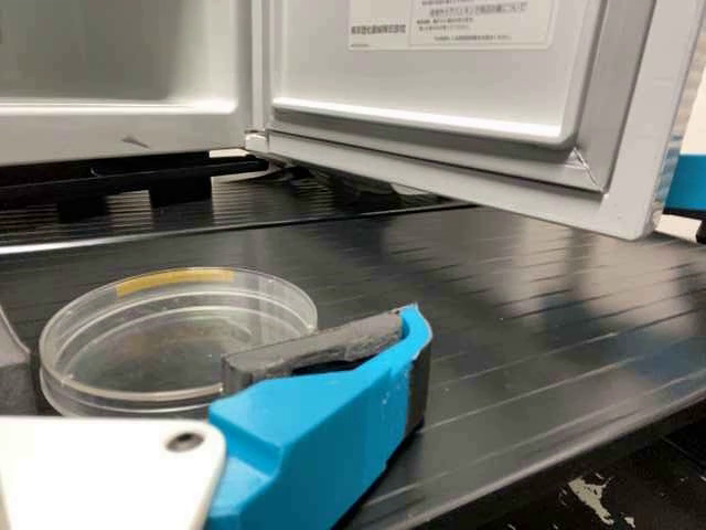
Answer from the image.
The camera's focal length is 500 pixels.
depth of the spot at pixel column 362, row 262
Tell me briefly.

The spot at pixel column 362, row 262 has a depth from the camera of 31.0 centimeters.

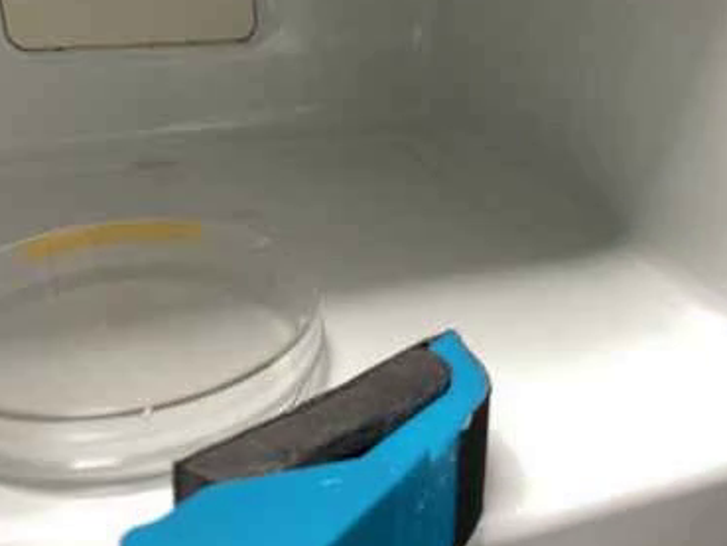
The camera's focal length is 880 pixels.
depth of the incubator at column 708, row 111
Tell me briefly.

The incubator at column 708, row 111 has a depth from the camera of 25.6 centimeters.

